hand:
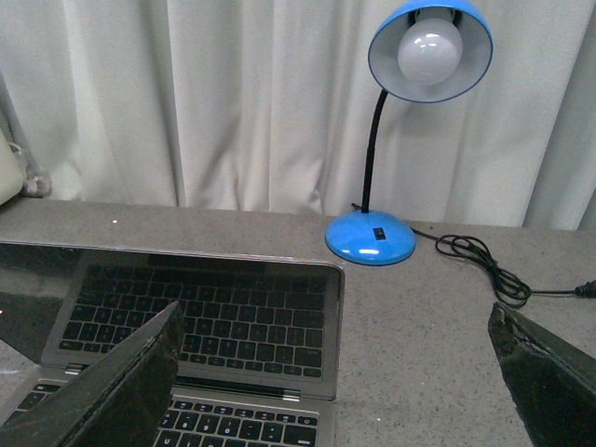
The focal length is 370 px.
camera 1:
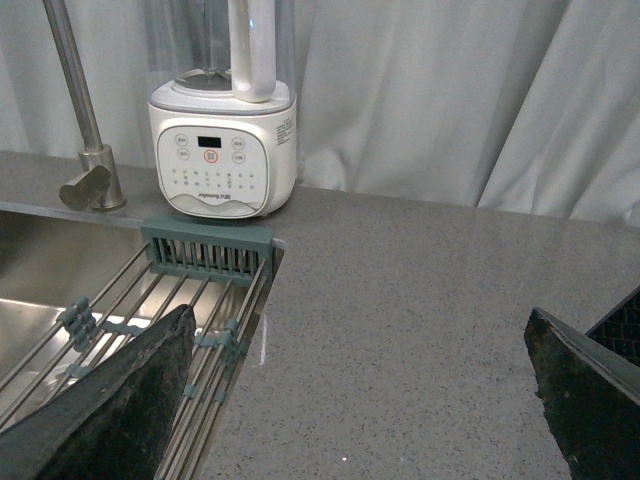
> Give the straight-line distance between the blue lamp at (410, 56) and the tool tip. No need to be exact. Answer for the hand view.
0.34 meters.
